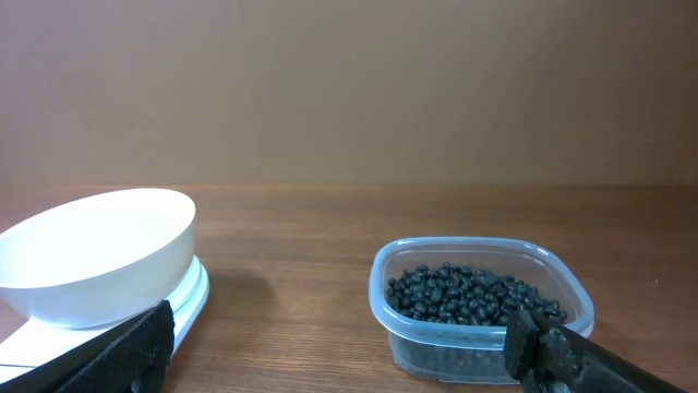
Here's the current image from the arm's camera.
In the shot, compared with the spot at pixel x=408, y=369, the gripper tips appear higher.
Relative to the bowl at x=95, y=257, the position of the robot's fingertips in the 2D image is lower.
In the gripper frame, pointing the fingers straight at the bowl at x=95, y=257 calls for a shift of 26.7 centimetres left and 14.2 centimetres down.
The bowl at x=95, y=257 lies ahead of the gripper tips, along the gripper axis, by 23.8 centimetres.
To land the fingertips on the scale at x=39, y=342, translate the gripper 26.5 centimetres left, 17.0 centimetres down and 15.0 centimetres forward.
